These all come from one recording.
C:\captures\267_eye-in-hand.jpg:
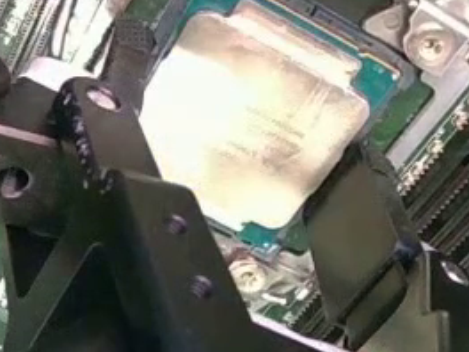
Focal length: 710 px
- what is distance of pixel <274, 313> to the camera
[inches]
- 7.4 inches.
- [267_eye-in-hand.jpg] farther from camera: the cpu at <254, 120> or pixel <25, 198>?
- The cpu at <254, 120>.
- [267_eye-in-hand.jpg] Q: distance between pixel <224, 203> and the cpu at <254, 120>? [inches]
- 0.9 inches.
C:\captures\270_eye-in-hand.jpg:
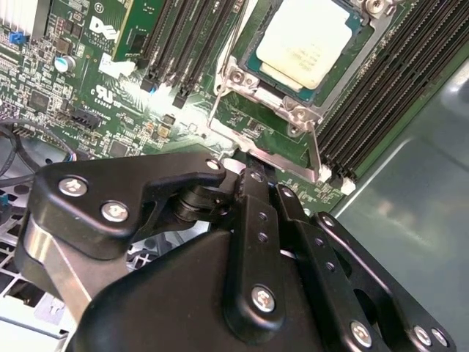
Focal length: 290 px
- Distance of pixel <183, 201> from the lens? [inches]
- 4.3 inches.
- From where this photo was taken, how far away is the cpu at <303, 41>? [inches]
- 6.4 inches.
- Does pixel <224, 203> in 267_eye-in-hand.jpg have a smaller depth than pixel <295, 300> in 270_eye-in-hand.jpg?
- No.
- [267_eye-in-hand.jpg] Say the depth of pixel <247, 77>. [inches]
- 5.5 inches.
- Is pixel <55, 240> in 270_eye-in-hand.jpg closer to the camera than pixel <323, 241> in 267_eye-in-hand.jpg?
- Yes.
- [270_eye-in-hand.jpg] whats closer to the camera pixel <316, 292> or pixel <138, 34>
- Pixel <316, 292>.
